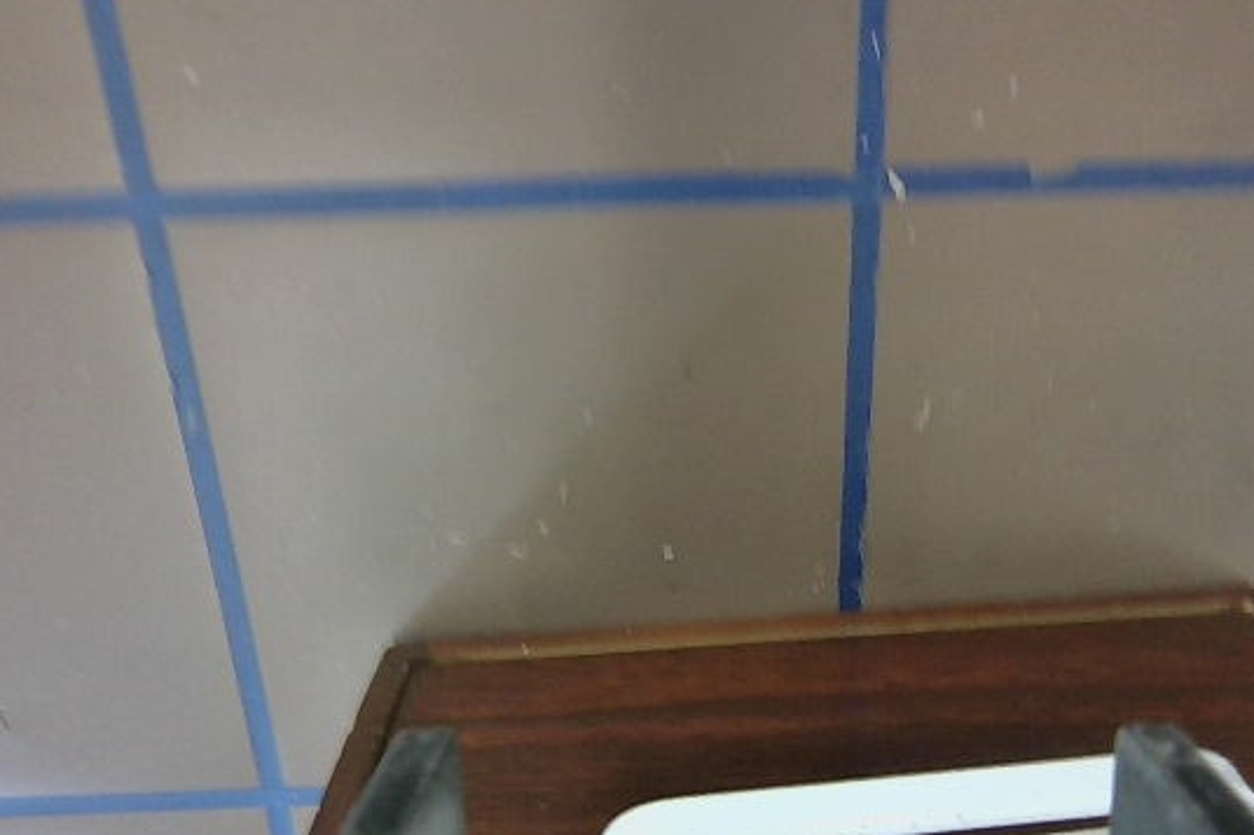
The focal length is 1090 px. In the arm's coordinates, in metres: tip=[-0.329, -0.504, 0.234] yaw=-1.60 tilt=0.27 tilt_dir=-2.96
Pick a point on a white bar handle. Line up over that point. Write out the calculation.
White bar handle: pixel (911, 805)
Spot straight below the gripper: (714, 269)
Offset right in the image ≈ 0.046 m
Offset up in the image ≈ -0.113 m
Image right, in the arm's axes = (cos(yaw), sin(yaw)) = (cos(-1.60), sin(-1.60)) = (-0.029, -1.000)
Image up, in the arm's axes = (-sin(yaw), cos(yaw)) = (1.000, -0.029)
Move = offset right · image right + offset up · image up = 0.046 · (-0.029, -1.000) + (-0.113) · (1.000, -0.029) = (-0.114, -0.043) m
New position = tip + move = (-0.329, -0.504) + (-0.114, -0.043) = (-0.443, -0.547) m
Length of the move = √((-0.114)² + (-0.043)²) = 0.122 m
Lined up to begin with (within 0.02 m)? 0.122 ≥ 0.02, so no
